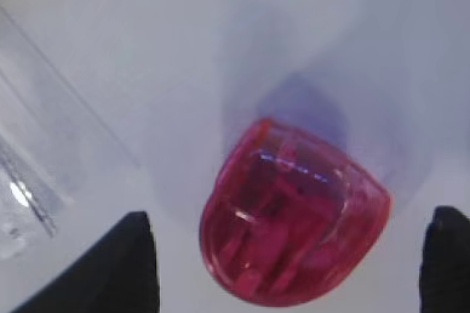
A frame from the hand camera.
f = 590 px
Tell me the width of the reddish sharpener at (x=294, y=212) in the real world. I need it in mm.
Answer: 37 millimetres
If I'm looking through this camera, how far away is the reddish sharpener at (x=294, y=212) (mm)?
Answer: 132 millimetres
